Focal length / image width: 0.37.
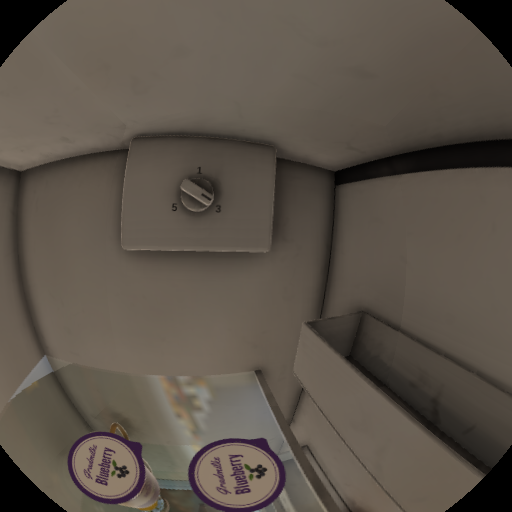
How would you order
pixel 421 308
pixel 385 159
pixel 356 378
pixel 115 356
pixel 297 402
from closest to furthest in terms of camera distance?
pixel 356 378, pixel 421 308, pixel 385 159, pixel 115 356, pixel 297 402

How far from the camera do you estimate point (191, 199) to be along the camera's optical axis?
0.530 ft

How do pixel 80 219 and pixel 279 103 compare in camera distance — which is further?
pixel 80 219

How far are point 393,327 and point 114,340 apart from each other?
13.84 inches

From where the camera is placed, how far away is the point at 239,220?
18.8 cm

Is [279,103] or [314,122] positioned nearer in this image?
[279,103]

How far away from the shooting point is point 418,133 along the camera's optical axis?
0.093m

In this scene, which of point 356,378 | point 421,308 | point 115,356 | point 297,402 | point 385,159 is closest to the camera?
point 356,378

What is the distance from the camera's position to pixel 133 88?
72 mm

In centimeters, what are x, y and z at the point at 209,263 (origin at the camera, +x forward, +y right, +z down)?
(22.6, -5.6, 0.9)

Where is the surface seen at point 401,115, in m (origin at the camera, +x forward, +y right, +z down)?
(0.081, 0.103, -0.100)

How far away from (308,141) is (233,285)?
0.189 meters

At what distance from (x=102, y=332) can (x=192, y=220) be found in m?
0.215

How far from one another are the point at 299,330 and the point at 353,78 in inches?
12.13

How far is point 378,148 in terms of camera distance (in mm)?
145

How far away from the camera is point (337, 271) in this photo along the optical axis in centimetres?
25.3

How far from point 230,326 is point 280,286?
88 mm

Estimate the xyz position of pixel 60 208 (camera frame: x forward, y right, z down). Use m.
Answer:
(0.153, -0.260, -0.063)

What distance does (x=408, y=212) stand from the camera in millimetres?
142

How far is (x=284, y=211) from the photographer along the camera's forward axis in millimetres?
241

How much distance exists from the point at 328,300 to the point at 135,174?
29.6cm

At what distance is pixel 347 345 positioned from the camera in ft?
0.659

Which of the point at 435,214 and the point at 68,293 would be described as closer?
the point at 435,214
